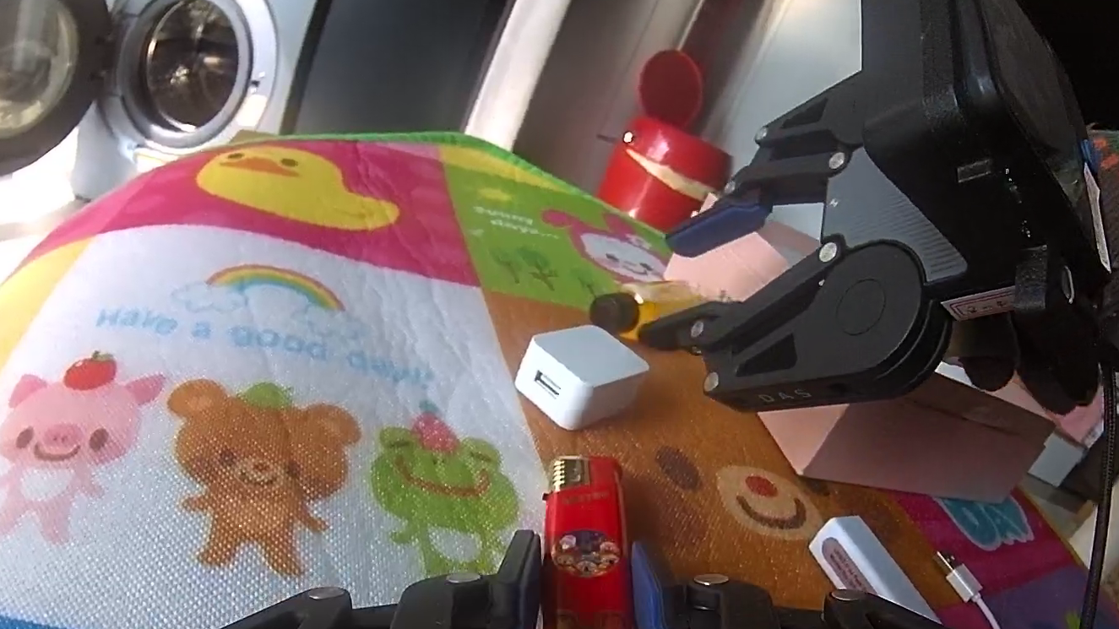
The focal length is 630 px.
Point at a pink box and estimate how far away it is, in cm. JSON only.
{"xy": [952, 438], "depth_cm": 28.6}
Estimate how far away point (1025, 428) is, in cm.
30.4
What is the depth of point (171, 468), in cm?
13.9
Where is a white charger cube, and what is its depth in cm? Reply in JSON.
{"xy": [581, 377], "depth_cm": 22.5}
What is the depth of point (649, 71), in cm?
128.5
